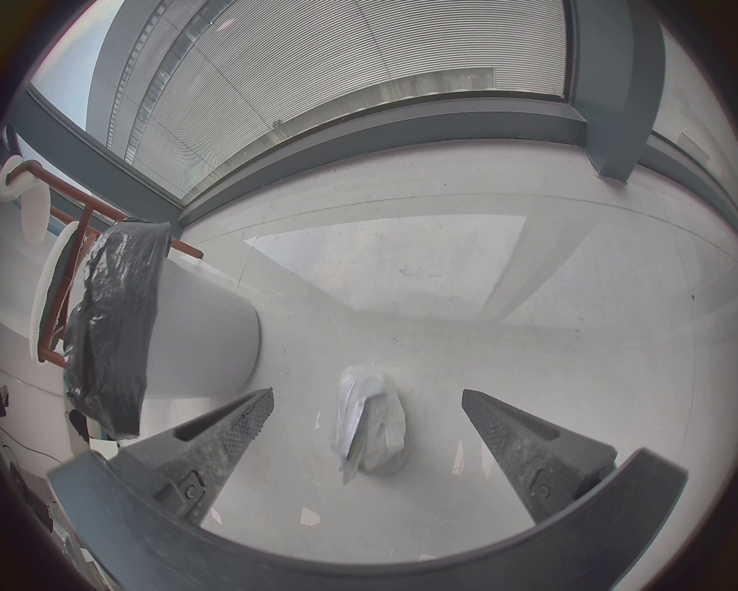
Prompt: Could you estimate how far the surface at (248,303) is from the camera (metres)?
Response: 0.305

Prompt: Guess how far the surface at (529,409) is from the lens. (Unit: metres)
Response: 0.134

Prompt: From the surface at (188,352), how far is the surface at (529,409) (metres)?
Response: 0.348

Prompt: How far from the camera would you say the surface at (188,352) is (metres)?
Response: 0.170

